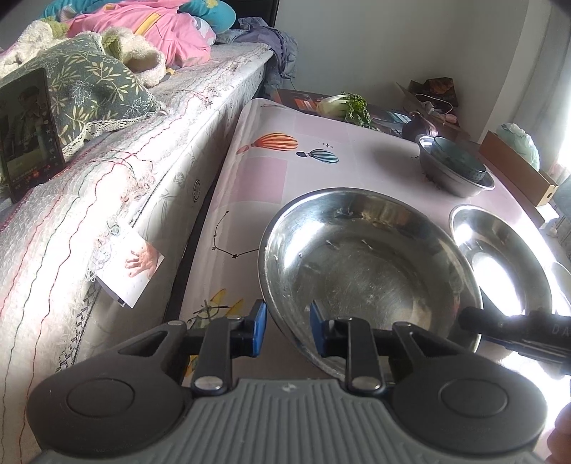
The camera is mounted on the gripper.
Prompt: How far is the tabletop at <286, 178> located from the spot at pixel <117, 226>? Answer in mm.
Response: 206 mm

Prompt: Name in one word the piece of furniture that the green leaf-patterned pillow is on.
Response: Bed

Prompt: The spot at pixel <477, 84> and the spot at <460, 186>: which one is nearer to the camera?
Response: the spot at <460, 186>

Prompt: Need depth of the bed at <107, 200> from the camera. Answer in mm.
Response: 165 mm

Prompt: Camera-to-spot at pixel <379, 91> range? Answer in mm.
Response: 1639 mm

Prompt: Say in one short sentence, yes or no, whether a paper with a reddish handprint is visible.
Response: Yes, a paper with a reddish handprint is visible.

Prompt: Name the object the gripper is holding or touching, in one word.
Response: Bowl

